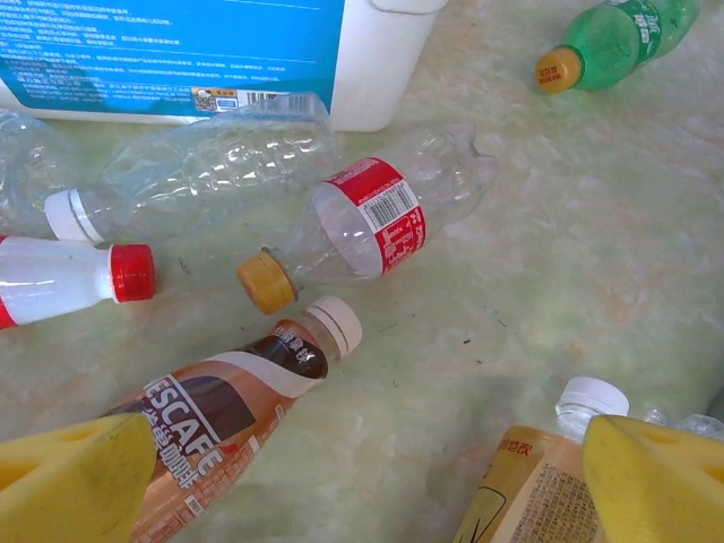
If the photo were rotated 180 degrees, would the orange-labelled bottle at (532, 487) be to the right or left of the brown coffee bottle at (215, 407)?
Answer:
left
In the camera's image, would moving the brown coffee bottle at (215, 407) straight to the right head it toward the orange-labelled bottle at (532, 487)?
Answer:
yes
